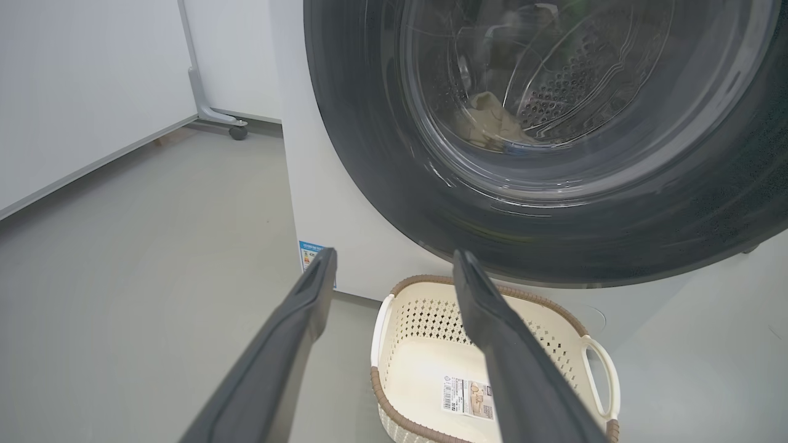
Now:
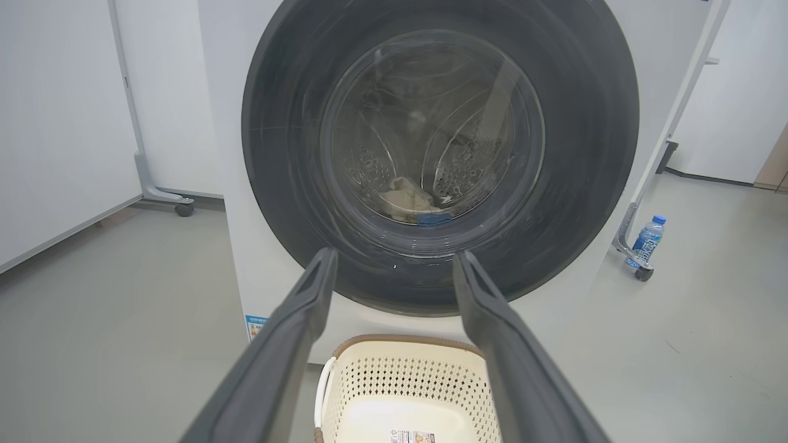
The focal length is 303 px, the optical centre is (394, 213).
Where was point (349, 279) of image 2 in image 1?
[417, 218]
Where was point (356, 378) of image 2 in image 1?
[411, 318]
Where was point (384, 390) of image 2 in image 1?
[439, 334]
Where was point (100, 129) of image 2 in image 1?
[153, 41]
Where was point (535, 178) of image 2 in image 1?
[689, 100]
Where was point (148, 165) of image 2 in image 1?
[202, 82]
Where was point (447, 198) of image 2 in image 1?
[543, 123]
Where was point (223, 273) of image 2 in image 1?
[276, 198]
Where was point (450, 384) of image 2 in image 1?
hidden
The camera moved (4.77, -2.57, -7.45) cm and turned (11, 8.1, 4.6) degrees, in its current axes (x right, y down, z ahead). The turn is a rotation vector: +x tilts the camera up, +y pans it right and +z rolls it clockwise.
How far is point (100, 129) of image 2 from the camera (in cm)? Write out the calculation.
Same point in image 1: (153, 41)
Lens distortion: too large to triangulate
Estimated depth ≈ 90.5 cm
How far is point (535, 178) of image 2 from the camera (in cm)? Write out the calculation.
Same point in image 1: (689, 100)
Lens distortion: too large to triangulate
Estimated depth ≈ 42.0 cm
